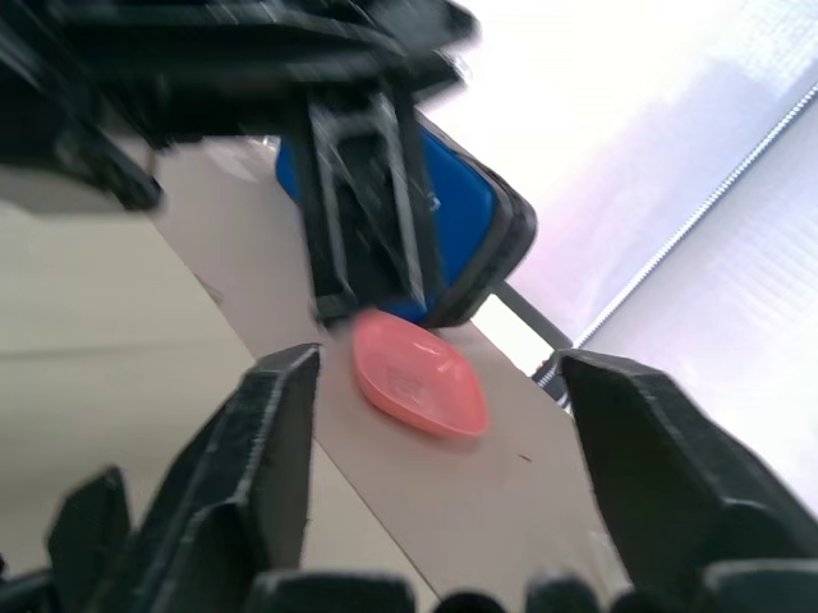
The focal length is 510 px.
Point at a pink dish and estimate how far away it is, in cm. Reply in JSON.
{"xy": [419, 376], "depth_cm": 49.9}
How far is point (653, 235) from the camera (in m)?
0.81
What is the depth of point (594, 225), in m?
0.85
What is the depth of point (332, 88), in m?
0.10
